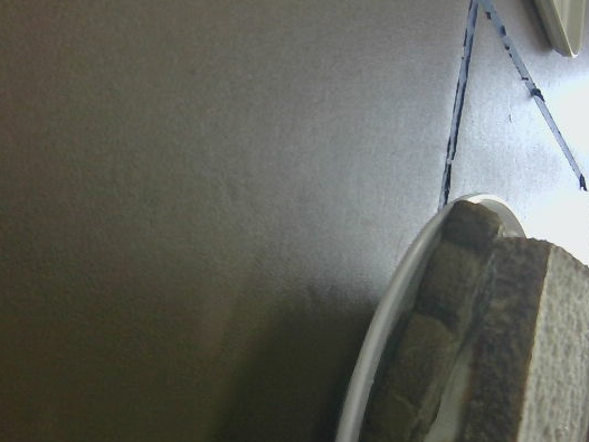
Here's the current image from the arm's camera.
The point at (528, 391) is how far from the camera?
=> The depth is 151 mm.
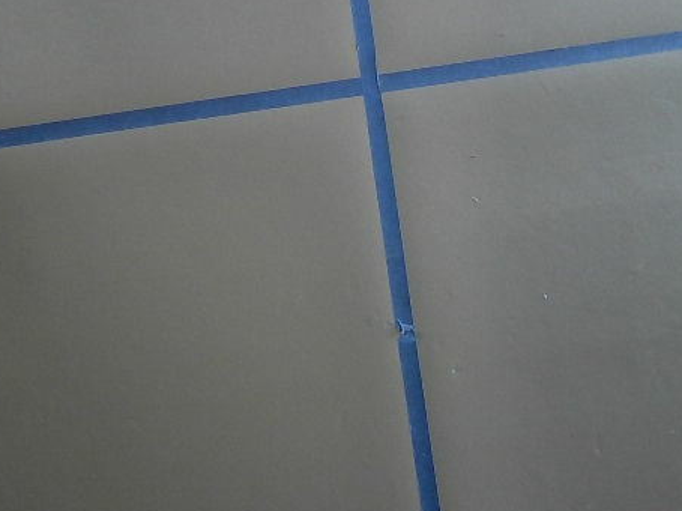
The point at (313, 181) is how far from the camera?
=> The depth is 375 mm.
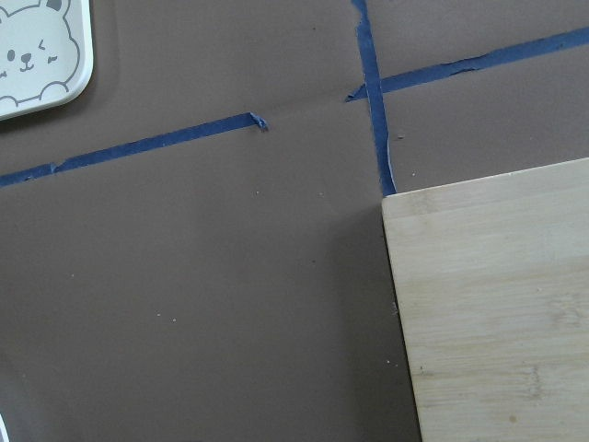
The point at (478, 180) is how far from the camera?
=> The depth is 253 mm.
